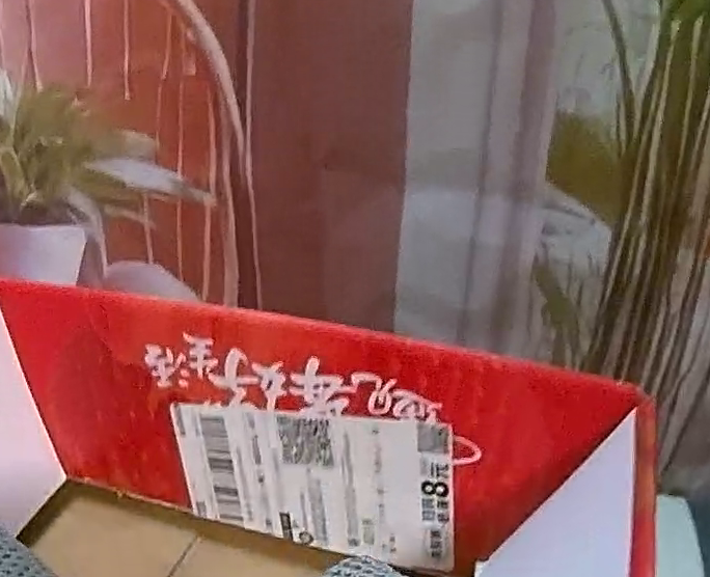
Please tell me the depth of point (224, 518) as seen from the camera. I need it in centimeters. Around 38.8 cm
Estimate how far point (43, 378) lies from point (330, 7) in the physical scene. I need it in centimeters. Around 31.7 cm
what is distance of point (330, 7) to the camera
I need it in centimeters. Around 53.0 cm
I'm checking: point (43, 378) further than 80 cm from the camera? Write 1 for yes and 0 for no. 0
